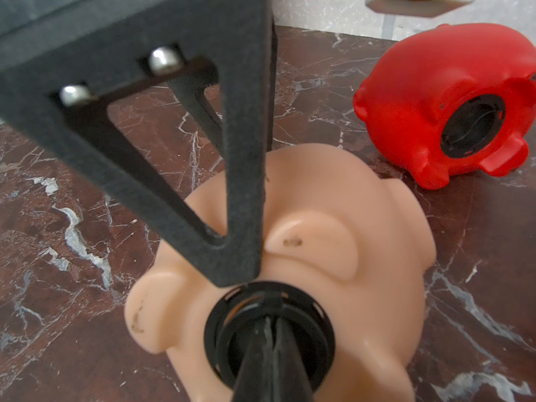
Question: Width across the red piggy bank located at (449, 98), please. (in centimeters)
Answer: Approximately 11.4 cm.

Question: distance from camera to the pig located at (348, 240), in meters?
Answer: Looks like 0.089 m.

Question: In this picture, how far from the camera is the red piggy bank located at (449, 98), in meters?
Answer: The red piggy bank located at (449, 98) sits about 0.169 m away.

